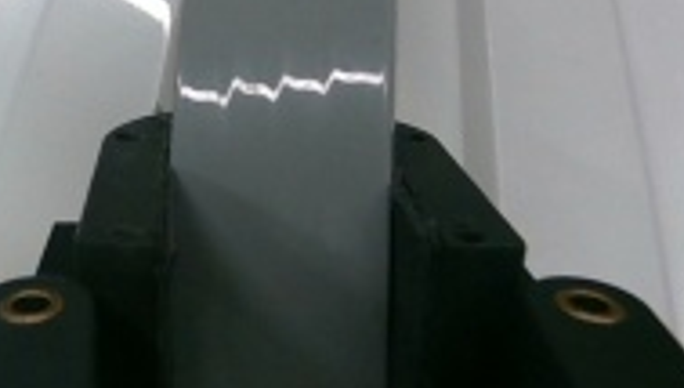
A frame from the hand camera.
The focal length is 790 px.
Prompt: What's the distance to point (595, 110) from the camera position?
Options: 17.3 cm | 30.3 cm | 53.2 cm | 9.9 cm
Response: 17.3 cm

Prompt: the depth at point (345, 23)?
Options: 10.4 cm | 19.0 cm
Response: 10.4 cm

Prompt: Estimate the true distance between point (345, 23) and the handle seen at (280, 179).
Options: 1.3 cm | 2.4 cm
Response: 2.4 cm

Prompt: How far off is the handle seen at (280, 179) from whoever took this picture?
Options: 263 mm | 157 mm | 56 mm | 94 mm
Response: 94 mm

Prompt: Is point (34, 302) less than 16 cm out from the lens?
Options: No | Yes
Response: Yes

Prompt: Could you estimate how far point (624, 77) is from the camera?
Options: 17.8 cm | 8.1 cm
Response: 17.8 cm

